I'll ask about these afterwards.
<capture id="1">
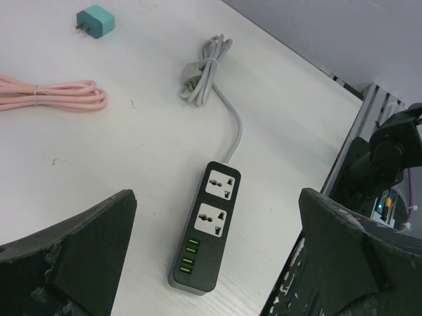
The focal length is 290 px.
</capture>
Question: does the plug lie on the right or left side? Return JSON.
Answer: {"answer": "left"}

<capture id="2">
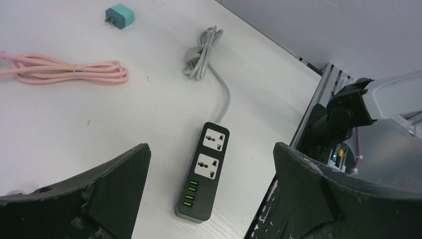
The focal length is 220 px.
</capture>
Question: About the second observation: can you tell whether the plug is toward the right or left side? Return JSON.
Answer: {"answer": "left"}

